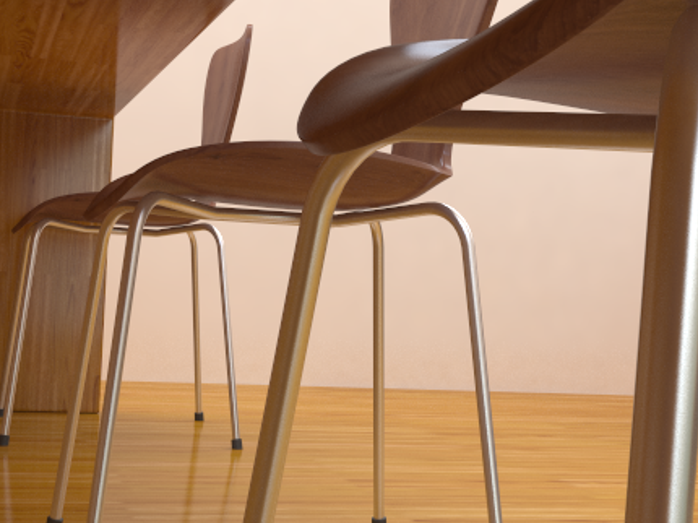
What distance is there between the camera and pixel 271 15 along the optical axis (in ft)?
11.8

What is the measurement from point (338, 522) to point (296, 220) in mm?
456

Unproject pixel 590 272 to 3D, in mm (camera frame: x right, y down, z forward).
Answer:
(644, 28, 3811)

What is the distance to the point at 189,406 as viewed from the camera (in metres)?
2.95

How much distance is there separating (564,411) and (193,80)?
120 centimetres

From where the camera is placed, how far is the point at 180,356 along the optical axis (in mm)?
3545

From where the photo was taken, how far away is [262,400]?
3.17 m

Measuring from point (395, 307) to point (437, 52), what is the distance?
10.2ft

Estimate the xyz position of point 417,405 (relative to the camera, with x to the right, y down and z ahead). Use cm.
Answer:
(16, 32, 324)

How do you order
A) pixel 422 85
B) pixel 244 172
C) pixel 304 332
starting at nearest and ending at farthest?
pixel 422 85 < pixel 304 332 < pixel 244 172

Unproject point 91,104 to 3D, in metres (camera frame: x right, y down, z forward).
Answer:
(-0.44, -0.27, 2.54)

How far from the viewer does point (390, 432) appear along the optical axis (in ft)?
8.68

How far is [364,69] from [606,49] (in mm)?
169

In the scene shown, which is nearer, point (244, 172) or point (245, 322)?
point (244, 172)

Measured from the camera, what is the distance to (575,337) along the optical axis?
3.80 metres

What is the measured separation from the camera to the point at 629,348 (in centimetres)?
384

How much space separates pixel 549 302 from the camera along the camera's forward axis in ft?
12.4

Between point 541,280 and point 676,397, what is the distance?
3553 mm

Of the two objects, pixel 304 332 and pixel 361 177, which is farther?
pixel 361 177

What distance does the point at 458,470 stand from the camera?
7.14 feet

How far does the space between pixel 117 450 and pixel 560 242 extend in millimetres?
1847

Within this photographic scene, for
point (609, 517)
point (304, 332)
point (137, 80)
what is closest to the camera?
point (304, 332)

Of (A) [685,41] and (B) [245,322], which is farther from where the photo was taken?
(B) [245,322]
